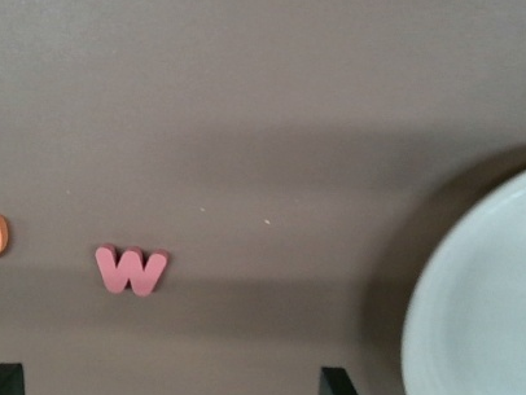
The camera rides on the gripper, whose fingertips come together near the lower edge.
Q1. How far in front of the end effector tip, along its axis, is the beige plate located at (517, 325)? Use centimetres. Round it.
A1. about 9 centimetres

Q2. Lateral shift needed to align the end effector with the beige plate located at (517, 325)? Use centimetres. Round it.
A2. 17 centimetres to the right

